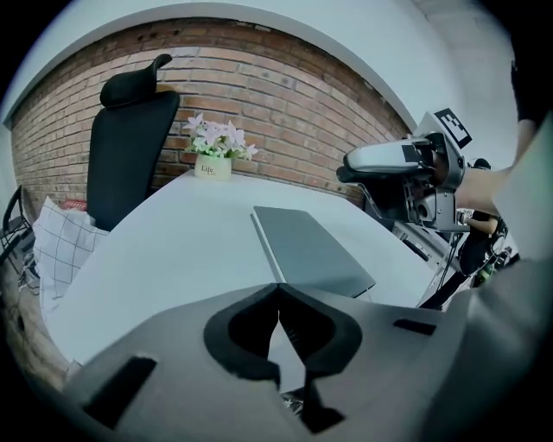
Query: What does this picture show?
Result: It shows a wide-angle view of a white table with a flat grey object and a pot of flowers on it, with a black chair and a brick wall behind and a gripper-like device on the right.
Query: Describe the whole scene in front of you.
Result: A white table stands before a brick wall, with a flat grey rectangular object that looks like a closed laptop or notebook lying on it and a pot of pale pink and white flowers near the far edge. A black chair with a headrest is on the left, and on the right an arm extends into view next to a grey and black gripper-like device. My own gripper's dark fingers are visible at the bottom.
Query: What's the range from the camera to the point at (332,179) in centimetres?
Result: 72.1 cm
